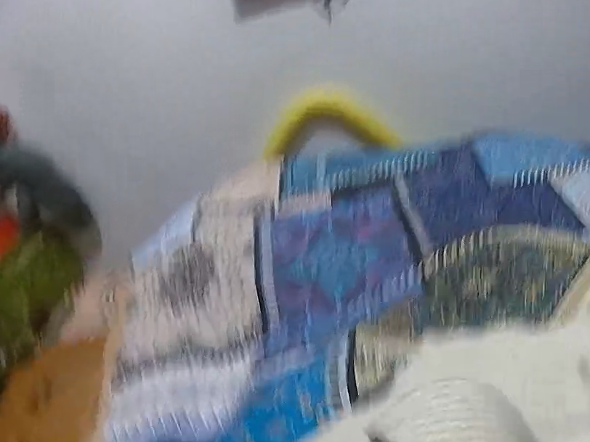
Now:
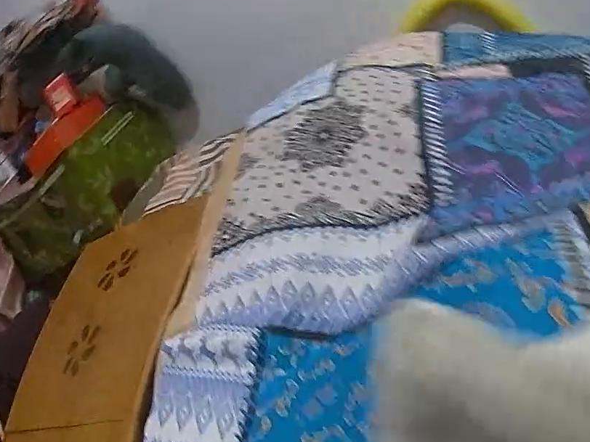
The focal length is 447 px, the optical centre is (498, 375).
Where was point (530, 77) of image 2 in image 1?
[349, 202]
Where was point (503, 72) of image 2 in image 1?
[326, 202]
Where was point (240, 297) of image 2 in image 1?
[133, 420]
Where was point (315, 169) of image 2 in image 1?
[182, 307]
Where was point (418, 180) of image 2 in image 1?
[256, 310]
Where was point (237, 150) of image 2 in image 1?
[126, 291]
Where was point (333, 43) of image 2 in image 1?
[214, 159]
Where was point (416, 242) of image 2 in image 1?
[255, 363]
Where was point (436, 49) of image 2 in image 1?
[274, 184]
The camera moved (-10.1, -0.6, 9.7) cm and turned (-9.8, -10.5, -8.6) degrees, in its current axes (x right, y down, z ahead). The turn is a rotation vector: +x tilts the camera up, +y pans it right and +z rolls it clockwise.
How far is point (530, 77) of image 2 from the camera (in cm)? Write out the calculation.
Match in image 1: (349, 202)
Lens distortion: too large to triangulate
Depth ≈ 44.0 cm
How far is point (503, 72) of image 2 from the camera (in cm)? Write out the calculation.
Match in image 1: (326, 202)
Lens distortion: too large to triangulate
Depth ≈ 44.4 cm
